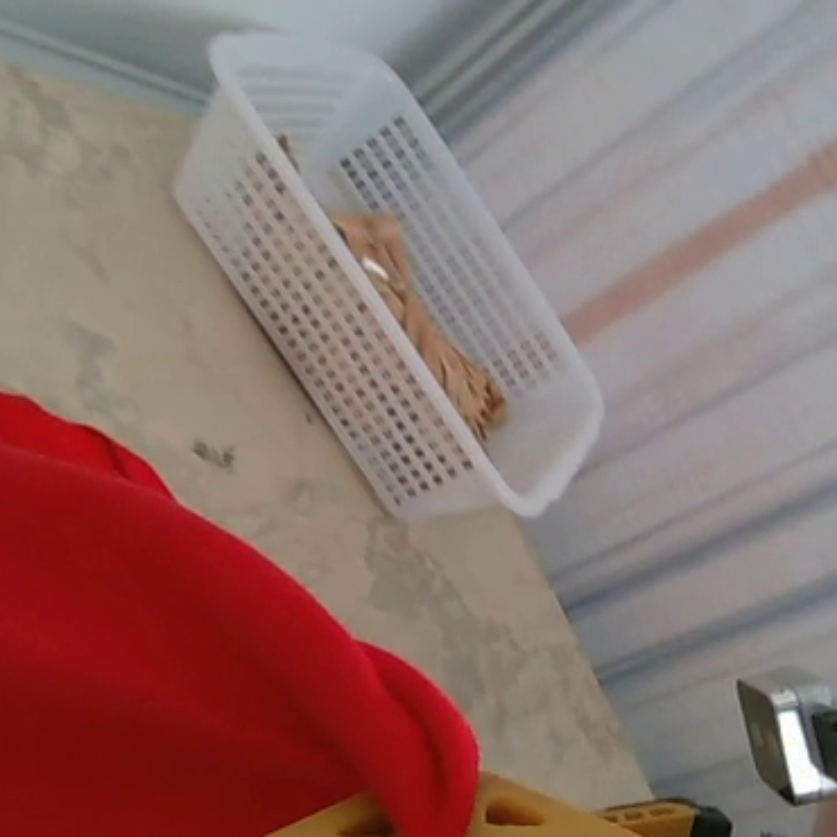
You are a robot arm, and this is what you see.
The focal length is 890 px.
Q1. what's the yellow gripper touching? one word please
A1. cloth

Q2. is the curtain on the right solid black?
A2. no, it's pale with blue-grey and pinkish stripes.

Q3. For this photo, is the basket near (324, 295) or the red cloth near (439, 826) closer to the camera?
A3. red cloth

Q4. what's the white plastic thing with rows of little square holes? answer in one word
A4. basket

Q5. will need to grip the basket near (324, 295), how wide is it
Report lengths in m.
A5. 0.348

